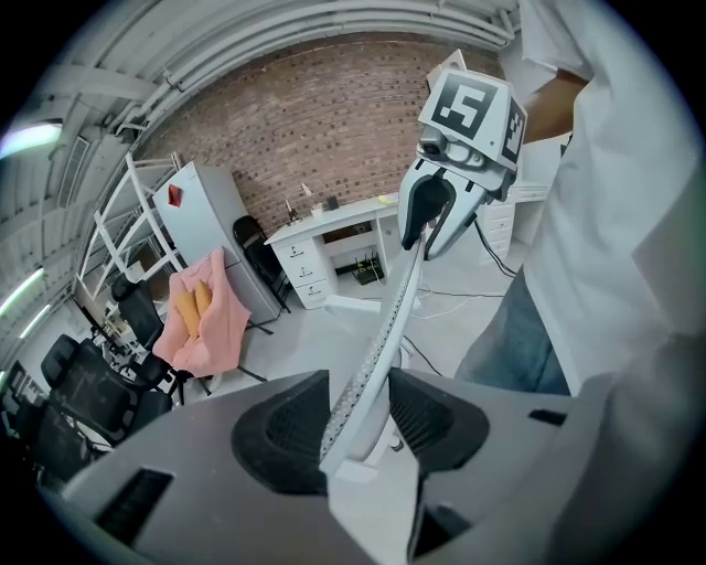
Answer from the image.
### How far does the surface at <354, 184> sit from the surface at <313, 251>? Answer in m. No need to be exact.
0.83 m

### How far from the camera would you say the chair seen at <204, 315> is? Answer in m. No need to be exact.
0.77 m

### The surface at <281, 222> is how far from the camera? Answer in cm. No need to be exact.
160 cm

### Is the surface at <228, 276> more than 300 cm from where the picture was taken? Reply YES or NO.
NO

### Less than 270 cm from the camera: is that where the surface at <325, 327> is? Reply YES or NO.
YES

